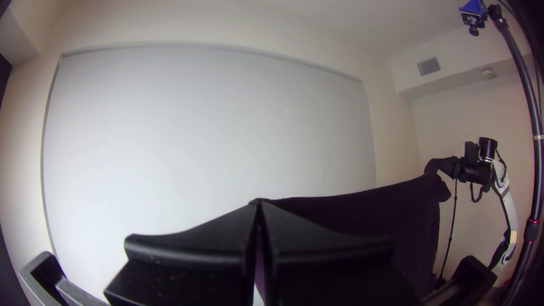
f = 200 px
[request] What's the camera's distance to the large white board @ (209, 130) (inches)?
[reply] The depth is 30.4 in.
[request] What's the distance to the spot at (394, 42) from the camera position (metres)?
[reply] Somewhere near 1.224 m.
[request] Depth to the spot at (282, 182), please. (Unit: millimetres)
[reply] It's roughly 857 mm from the lens.
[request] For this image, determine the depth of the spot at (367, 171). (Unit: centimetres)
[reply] Its depth is about 108.8 cm.
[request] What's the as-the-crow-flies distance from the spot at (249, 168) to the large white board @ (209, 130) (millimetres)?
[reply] About 226 mm, straight-line.
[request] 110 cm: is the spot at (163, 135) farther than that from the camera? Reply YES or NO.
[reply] NO.
